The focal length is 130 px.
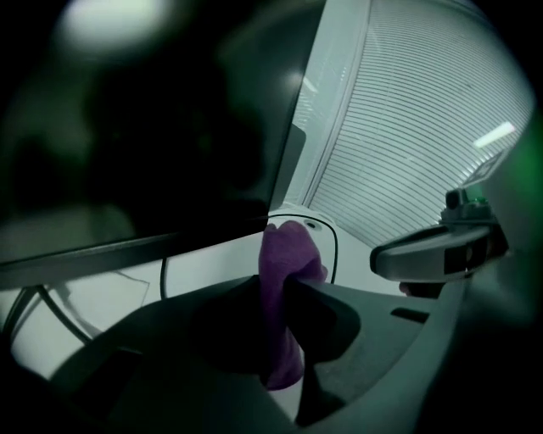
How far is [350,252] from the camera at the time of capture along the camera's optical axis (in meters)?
0.293

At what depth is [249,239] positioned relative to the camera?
0.256 m

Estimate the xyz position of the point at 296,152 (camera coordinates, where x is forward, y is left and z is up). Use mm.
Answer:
(315, -65, 171)

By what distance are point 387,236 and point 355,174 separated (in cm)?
29.7

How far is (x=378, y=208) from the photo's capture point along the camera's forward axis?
0.441 m

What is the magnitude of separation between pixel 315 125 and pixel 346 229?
1.504 ft

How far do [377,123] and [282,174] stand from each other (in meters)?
0.492

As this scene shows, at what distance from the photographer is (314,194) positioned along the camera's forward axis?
61.7 cm

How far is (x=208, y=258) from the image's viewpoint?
18.3cm

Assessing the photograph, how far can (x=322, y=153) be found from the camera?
1.680 ft

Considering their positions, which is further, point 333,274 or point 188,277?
point 333,274

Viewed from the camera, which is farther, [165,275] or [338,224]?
[338,224]

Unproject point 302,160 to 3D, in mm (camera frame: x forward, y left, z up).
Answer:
(449, -113, 209)

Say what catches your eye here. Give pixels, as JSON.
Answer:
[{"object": "purple cloth", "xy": [287, 253]}]

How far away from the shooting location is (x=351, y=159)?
0.476m

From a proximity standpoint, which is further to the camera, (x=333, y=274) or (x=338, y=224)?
(x=338, y=224)

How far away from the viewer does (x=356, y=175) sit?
47.6 centimetres

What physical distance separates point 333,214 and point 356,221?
11.4cm
